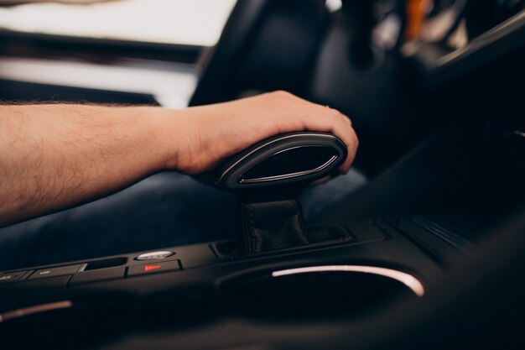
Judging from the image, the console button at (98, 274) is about 1.4 in long.
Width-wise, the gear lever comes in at 3.9 in.
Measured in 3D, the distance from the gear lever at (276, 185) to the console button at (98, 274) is 5.1 in.
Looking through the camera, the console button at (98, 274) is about 14.0 in away.
